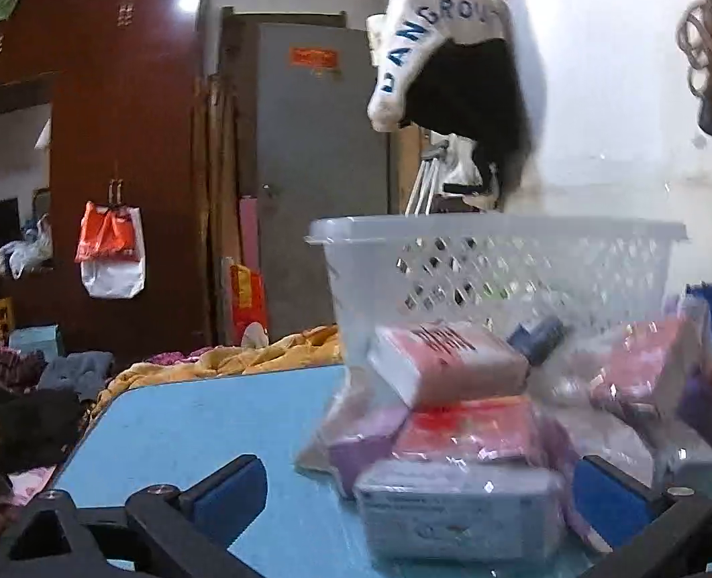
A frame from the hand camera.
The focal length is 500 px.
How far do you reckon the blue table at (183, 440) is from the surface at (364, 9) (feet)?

10.0 feet

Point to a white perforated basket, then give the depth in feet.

(499, 272), 1.0 feet

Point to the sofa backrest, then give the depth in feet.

Not in this picture

